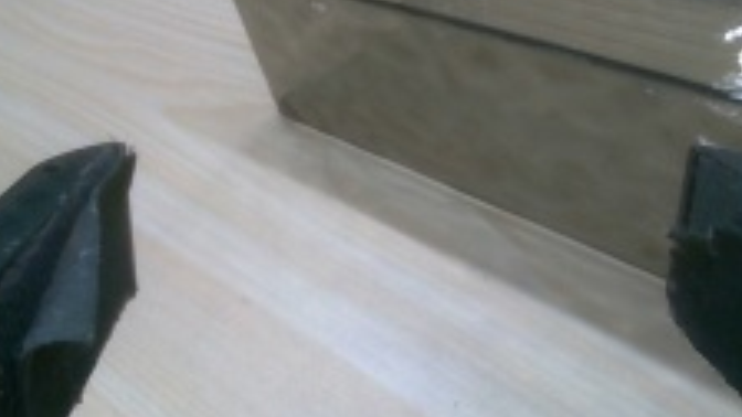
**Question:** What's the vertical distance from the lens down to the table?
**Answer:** 0.189 m

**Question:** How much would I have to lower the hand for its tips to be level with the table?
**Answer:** 0.109 m

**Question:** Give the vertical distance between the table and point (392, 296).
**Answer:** 0.000 m

